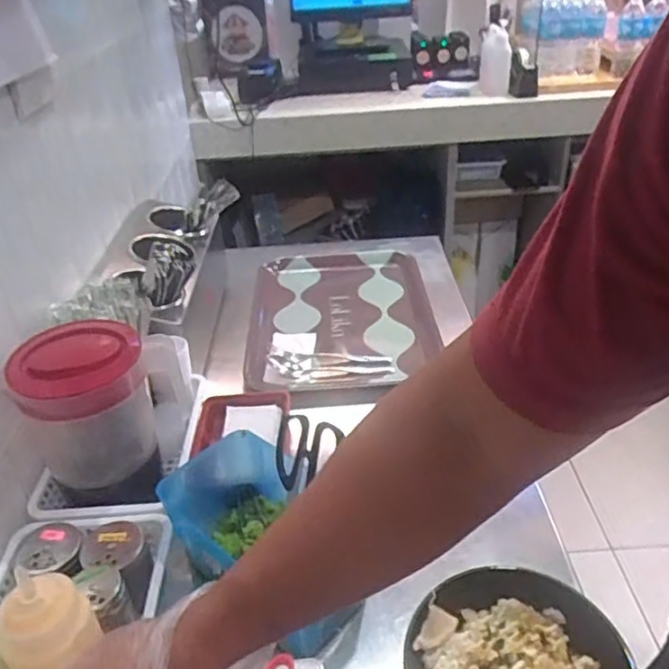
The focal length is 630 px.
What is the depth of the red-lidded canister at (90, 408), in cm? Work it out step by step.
Edge pixels: (90, 319), (90, 498)
Actual size ≈ 19.9 cm
Size in the image = 498 - 319 = 179 px
Depth = focal length * actual size / size in the image = 630 * 19.9 / 179 = 70.0 cm
